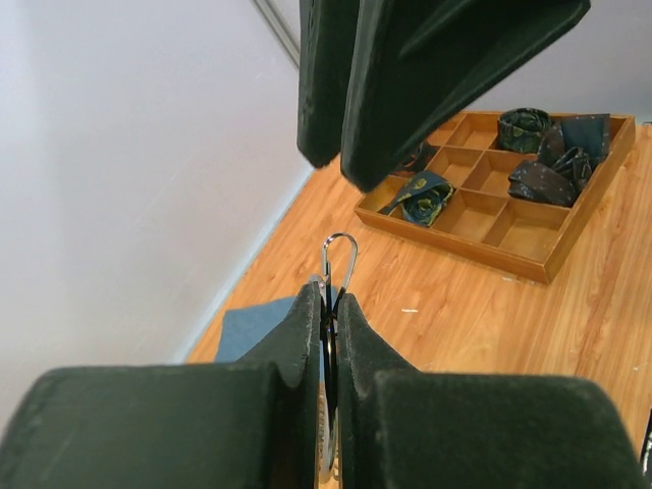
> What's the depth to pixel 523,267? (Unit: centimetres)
51.3 cm
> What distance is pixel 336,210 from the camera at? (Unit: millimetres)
829 mm
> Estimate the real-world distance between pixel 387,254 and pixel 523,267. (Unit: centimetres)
23.0 cm
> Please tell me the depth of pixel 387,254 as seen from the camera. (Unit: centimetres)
68.5 cm
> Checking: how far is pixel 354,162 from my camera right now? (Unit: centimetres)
10.8 cm
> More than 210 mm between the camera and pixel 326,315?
No
